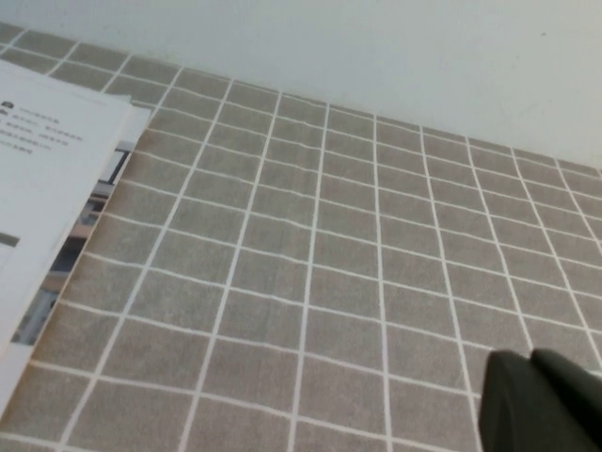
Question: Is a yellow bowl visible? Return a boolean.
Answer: False

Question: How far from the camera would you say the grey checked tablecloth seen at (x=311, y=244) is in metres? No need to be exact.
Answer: Approx. 0.39m.

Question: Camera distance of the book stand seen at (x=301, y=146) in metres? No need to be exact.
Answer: No book stand visible.

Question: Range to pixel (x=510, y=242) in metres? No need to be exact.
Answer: Approx. 0.45m.

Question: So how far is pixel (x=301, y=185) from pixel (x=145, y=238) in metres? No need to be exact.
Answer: Approx. 0.14m.

